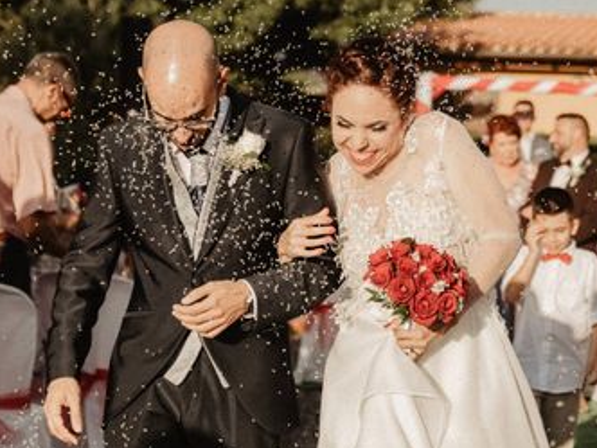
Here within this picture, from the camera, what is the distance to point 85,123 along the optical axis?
22.6 m

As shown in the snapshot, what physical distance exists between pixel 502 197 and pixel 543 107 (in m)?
28.0

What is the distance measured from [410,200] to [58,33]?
24.2 m

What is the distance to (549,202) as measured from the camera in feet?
23.0

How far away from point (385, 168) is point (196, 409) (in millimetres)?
1073

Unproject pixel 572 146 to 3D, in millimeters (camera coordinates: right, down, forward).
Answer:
(2349, -662, 10041)

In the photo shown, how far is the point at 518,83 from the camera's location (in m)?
13.5

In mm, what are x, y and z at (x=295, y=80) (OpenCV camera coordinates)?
(-62, -3290, 26880)

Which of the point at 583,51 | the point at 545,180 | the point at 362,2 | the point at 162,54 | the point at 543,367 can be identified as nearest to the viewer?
the point at 162,54

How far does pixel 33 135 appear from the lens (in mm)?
6577

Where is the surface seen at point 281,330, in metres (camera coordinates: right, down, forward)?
(-0.06, 0.36, 3.91)

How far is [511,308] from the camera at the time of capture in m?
8.41

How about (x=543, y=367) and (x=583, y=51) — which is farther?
(x=583, y=51)

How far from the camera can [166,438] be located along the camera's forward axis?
382 cm

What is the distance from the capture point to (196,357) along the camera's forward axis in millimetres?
3811

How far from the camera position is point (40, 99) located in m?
6.82

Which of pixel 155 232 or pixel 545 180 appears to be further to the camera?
pixel 545 180

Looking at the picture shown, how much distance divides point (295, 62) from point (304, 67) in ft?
3.05

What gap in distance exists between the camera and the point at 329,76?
3976mm

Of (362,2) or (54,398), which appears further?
(362,2)

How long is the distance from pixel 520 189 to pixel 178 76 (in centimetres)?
689

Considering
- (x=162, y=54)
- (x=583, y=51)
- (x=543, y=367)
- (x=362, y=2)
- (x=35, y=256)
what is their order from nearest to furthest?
(x=162, y=54) → (x=543, y=367) → (x=35, y=256) → (x=362, y=2) → (x=583, y=51)

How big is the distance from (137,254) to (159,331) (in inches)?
11.1
